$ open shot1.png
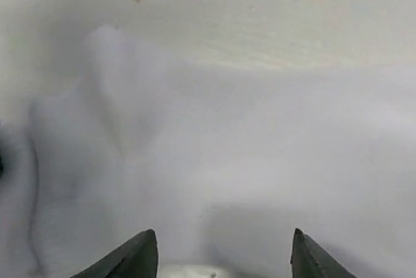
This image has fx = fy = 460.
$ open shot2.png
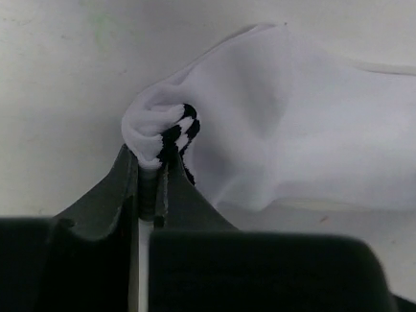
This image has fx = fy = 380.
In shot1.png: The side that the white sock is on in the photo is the right.
